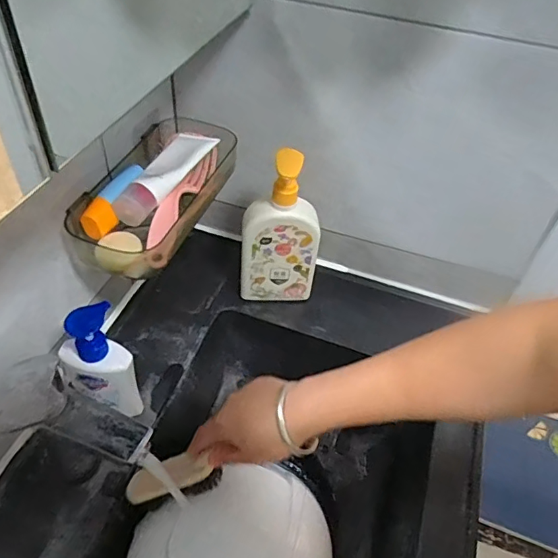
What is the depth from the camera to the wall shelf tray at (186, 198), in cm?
57.6
